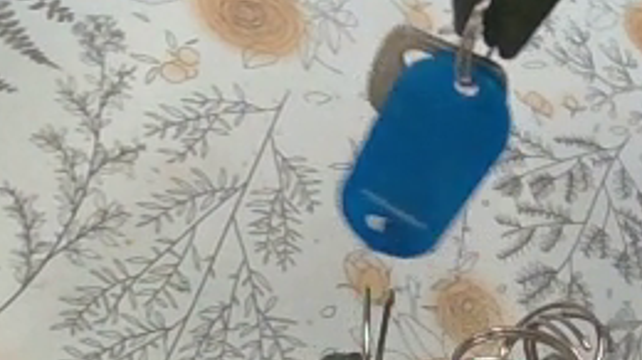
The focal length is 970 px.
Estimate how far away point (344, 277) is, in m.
0.33
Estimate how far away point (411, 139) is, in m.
0.16
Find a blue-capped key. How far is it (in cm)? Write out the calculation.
Position in the image: (425, 154)
Edges: (375, 125), (499, 156)
Apparent size = √((499 − 375)² + (156 − 125)²) = 128 px
True size ≈ 2.1 cm
Depth = focal length × true size / apparent size = 970 × 2.1 / 128 = 15.9 cm
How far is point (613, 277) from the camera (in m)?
0.38
